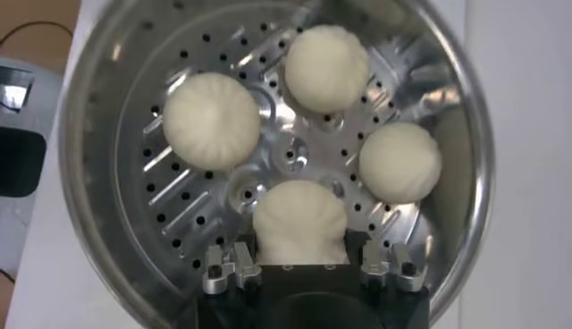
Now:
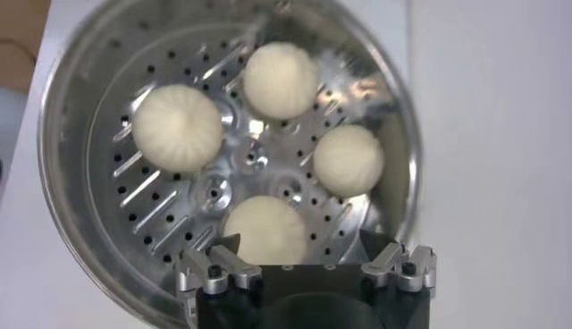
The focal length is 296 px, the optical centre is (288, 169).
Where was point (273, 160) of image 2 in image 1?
[313, 159]
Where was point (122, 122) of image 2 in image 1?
[153, 112]
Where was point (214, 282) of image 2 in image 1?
on the gripper
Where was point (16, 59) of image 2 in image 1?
[57, 44]
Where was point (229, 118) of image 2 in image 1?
[267, 110]
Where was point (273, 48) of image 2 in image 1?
[321, 32]
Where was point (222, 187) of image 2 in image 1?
[258, 188]
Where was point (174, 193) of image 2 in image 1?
[206, 193]
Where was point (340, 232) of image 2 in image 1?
[385, 243]
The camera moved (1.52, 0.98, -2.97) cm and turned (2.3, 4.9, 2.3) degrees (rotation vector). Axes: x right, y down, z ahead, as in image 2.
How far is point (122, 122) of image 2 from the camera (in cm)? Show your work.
Match in image 1: (153, 112)
Lens distortion: small
Without the rotation = (153, 112) rotated by (-2.3, -4.9, -2.3) degrees = (120, 128)
Parallax in y = 128 - 122 = 6 px, too small to triangulate
Depth: about 25.9 cm
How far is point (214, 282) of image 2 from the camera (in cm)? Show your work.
Match in image 1: it moves with the camera, so can't triangulate
Depth: about 14.1 cm
